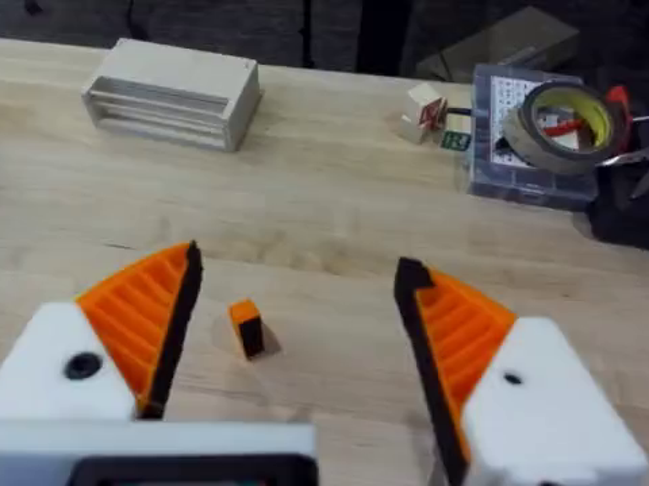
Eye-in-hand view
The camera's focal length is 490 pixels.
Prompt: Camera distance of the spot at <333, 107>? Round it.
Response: 0.63 m

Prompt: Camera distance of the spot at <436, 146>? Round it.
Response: 0.60 m

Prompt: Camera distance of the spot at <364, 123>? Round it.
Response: 0.62 m

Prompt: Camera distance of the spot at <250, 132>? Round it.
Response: 0.60 m

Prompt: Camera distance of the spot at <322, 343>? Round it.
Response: 0.46 m

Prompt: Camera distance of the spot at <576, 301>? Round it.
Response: 0.50 m

